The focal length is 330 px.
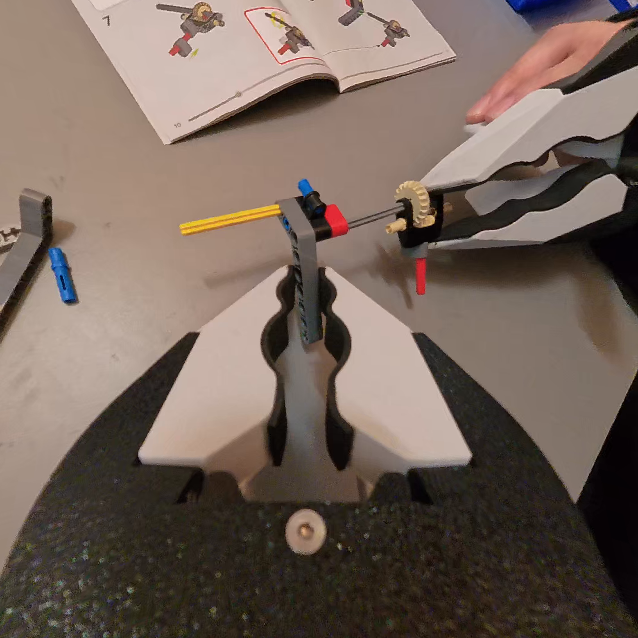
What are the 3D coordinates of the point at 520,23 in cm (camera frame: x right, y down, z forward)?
(20.8, -30.8, 33.8)

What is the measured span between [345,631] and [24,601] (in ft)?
0.146

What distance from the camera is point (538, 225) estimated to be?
16.8 cm

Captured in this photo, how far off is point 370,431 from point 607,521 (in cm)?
24.3

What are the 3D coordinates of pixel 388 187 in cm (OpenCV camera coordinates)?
(4.6, -8.8, 21.8)

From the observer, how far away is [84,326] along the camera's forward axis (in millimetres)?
138

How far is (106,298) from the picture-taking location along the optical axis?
0.469 ft

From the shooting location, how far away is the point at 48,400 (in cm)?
12.7

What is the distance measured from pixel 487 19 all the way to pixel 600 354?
329 mm

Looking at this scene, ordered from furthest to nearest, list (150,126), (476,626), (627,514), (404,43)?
(404,43), (627,514), (150,126), (476,626)

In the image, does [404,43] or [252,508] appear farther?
[404,43]

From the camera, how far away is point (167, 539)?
0.163ft

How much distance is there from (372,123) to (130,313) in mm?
200

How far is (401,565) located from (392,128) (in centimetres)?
25.6

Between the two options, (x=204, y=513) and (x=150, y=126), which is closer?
(x=204, y=513)

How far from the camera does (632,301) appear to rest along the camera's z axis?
284 mm

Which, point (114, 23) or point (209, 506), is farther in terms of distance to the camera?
point (114, 23)

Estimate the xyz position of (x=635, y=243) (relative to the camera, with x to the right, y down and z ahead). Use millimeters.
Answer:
(242, -59, 260)

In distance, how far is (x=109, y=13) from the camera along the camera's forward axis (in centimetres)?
17.0

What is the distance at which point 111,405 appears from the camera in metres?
0.074

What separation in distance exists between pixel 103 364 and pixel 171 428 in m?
0.091

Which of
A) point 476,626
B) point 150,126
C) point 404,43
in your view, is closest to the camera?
point 476,626

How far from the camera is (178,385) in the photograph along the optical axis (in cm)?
7.9
